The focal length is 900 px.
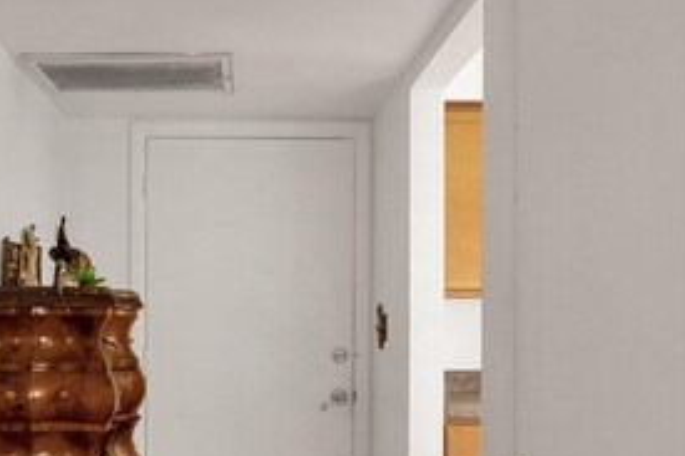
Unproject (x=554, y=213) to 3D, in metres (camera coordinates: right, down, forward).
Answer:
(0.40, -0.02, 1.84)

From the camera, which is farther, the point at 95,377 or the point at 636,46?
the point at 95,377

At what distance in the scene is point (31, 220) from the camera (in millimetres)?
3365

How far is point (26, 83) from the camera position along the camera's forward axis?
3.34 metres

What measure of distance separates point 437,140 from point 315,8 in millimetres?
840

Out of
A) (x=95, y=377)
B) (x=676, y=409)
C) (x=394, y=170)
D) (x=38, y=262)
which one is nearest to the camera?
(x=676, y=409)

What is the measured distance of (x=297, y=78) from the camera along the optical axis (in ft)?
11.6

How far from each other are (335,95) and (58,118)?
124 centimetres

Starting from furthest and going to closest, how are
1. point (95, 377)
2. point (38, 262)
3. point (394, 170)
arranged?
point (394, 170) > point (38, 262) > point (95, 377)

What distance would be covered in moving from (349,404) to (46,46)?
6.96ft

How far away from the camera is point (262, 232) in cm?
420

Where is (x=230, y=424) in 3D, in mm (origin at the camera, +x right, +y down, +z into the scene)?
(-520, 911, 4096)

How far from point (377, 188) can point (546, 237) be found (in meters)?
2.31

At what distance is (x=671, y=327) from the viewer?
52.7 inches

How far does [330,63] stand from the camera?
333 centimetres

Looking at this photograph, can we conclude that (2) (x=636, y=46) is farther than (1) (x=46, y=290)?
No

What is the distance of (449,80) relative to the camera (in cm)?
330

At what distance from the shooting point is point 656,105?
4.64ft

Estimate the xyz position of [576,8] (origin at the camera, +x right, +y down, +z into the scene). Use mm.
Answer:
(415, -393, 1762)

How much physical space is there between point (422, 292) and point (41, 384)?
148cm

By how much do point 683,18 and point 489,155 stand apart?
0.99m

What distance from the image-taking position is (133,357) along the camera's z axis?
2.67 meters

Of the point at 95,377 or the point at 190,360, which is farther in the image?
the point at 190,360
